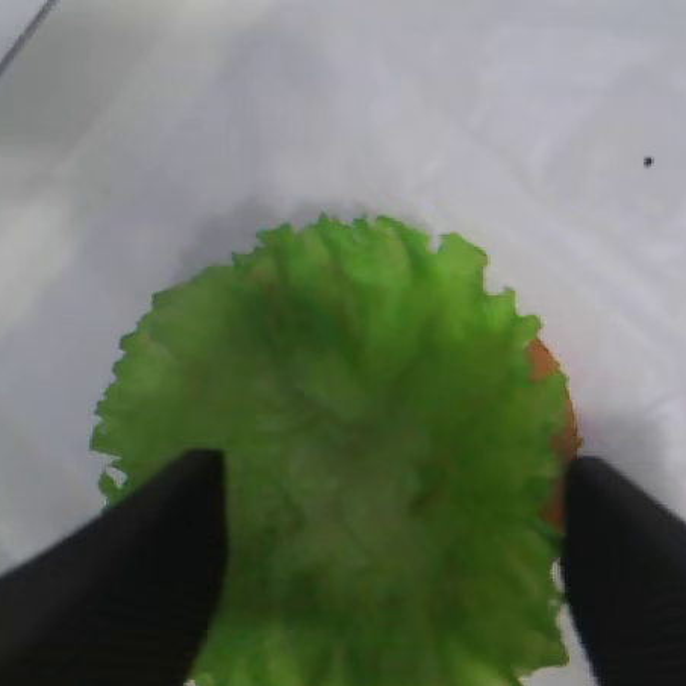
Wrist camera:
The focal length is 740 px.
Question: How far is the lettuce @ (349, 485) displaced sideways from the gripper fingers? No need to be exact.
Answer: 1 cm left

